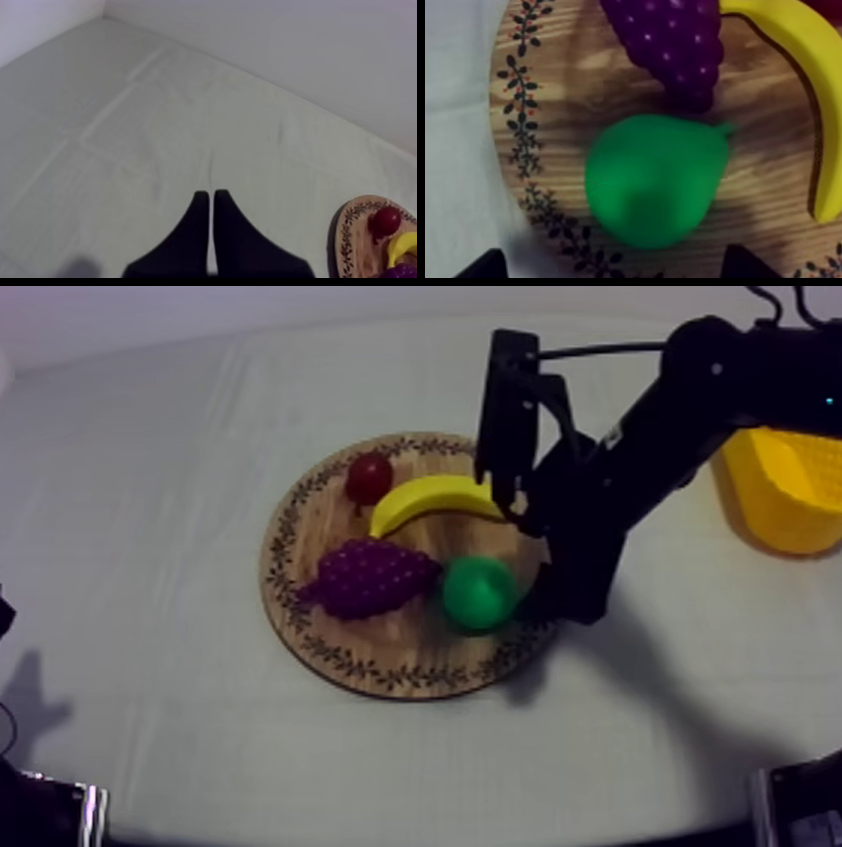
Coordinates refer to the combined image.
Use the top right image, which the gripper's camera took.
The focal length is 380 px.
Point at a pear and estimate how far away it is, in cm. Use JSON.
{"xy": [655, 178], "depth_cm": 16.6}
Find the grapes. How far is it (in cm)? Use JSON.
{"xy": [665, 36], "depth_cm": 18.2}
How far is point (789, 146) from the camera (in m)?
0.21
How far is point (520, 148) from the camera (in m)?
0.21
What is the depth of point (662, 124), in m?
0.17
